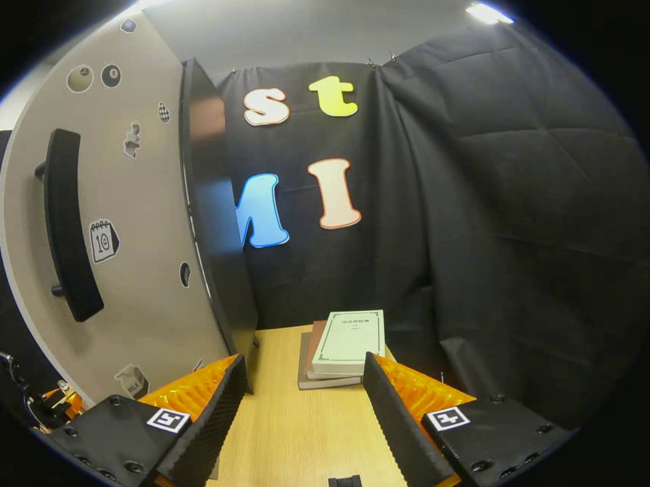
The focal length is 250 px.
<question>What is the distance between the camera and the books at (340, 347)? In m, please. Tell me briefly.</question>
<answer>The books at (340, 347) has a depth from the camera of 0.500m.</answer>
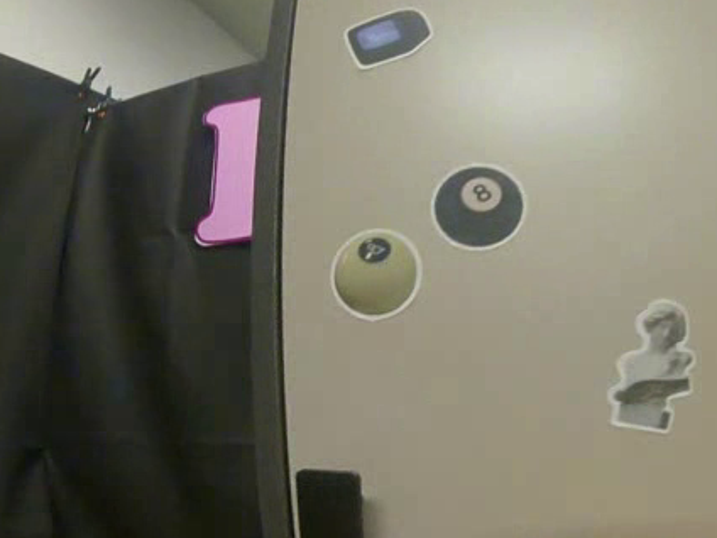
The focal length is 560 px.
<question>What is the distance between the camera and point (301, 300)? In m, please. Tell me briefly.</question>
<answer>Point (301, 300) has a depth from the camera of 0.269m.</answer>
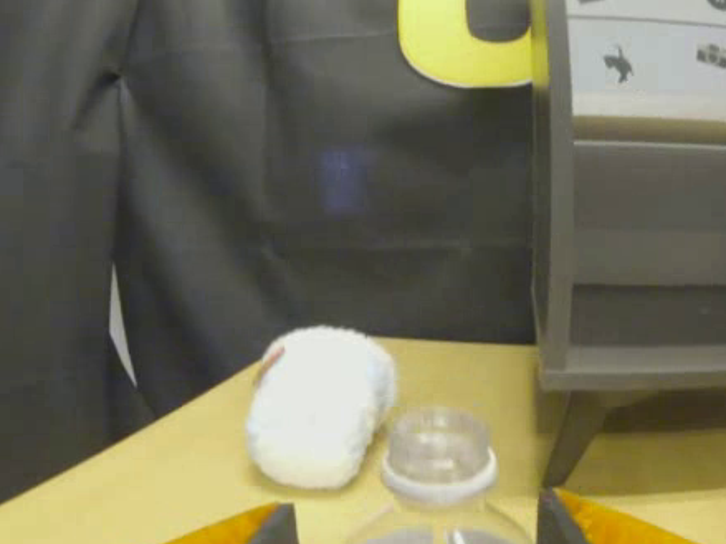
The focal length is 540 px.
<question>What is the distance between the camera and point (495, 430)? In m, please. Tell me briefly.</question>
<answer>Point (495, 430) has a depth from the camera of 0.555m.</answer>
